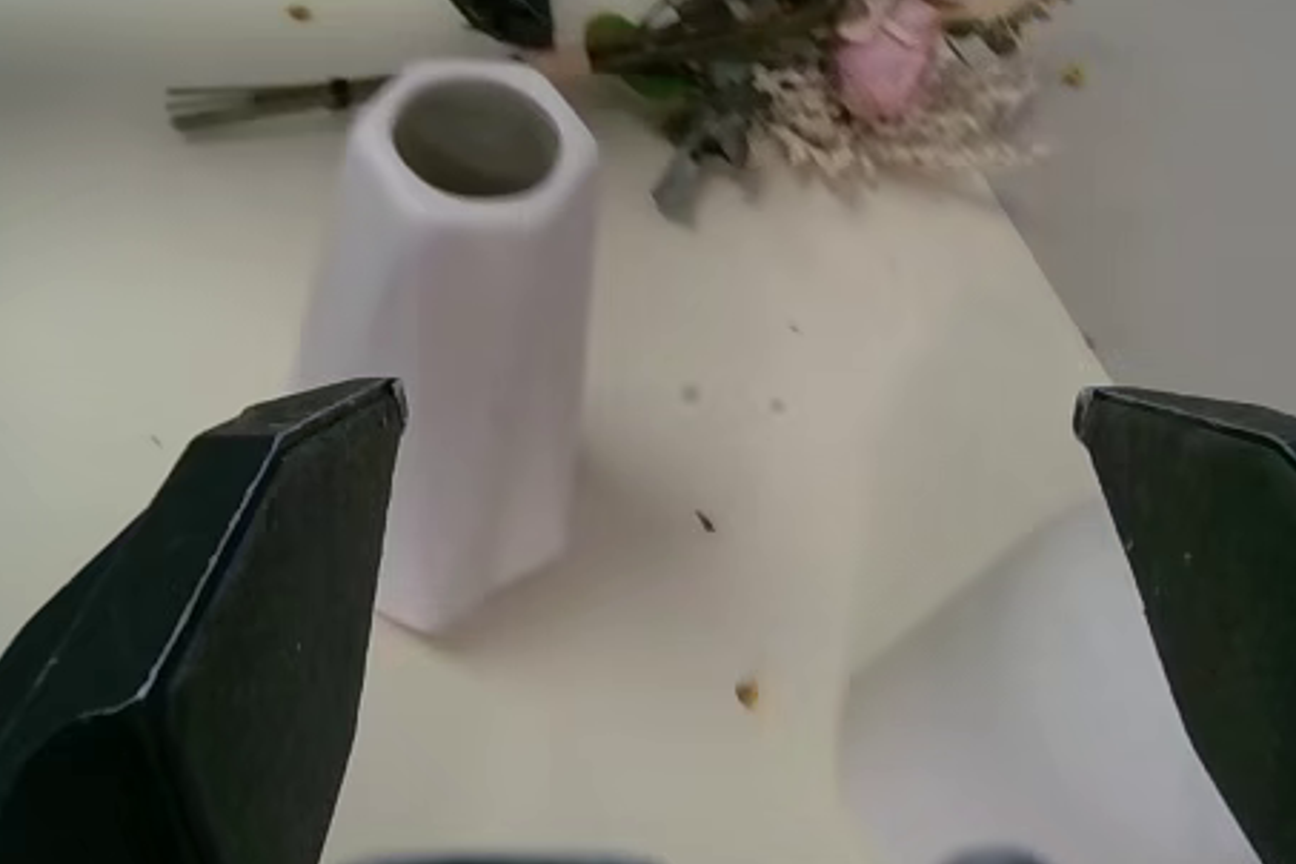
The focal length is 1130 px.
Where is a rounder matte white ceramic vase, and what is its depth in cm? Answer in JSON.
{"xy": [453, 281], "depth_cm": 20.8}
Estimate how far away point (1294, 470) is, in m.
0.07
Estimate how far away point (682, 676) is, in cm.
32.4
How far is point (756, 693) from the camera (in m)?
0.33
